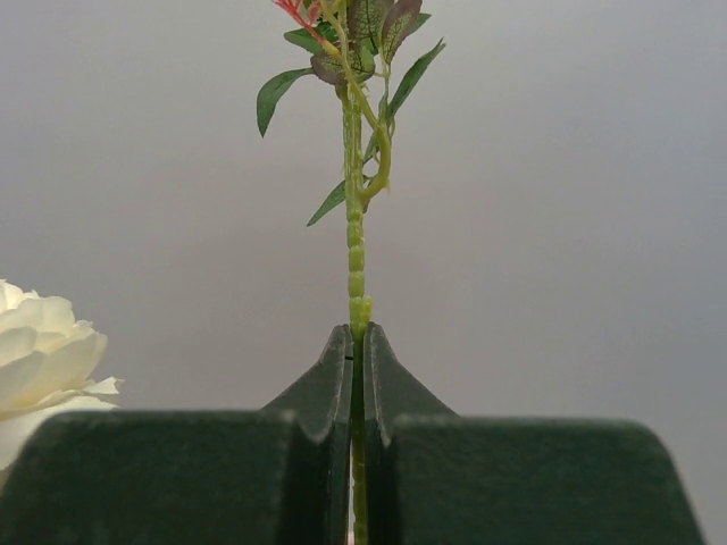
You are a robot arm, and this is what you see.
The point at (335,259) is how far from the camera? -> 35.1 cm.
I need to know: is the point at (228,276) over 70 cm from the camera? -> No.
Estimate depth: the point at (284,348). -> 34.7 cm.
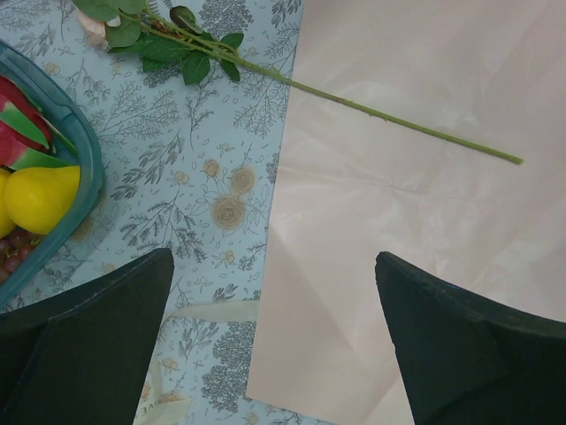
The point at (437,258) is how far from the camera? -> 40.2 cm.
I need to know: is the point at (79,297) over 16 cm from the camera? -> No.
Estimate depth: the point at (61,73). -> 40.9 cm.
